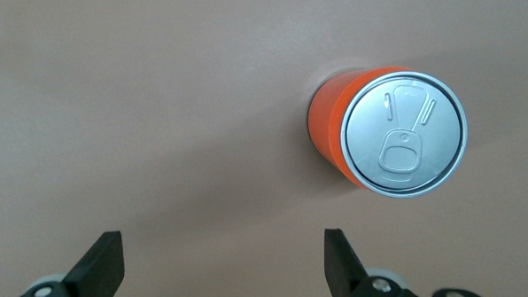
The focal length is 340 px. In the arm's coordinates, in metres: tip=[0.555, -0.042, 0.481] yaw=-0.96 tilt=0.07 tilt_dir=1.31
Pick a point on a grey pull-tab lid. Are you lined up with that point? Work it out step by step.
Grey pull-tab lid: pixel (405, 122)
Going straight down, the gripper lands at: (250, 126)
Offset right in the picture ≈ 0.204 m
Offset up in the picture ≈ 0.024 m
Picture right, in the arm's axes = (cos(yaw), sin(yaw)) = (cos(-0.96), sin(-0.96)) = (0.574, -0.819)
Picture up, in the arm's axes = (-sin(yaw), cos(yaw)) = (0.819, 0.574)
Move = offset right × picture right + offset up × picture up = 0.204 × (0.574, -0.819) + 0.024 × (0.819, 0.574) = (0.137, -0.153) m
Target = tip + move = (0.555, -0.042) + (0.137, -0.153) = (0.692, -0.195) m
Distance to move = √(0.137² + (-0.153)²) = 0.205 m
Lined up (within 0.02 m)? 0.205 ≥ 0.02, so no
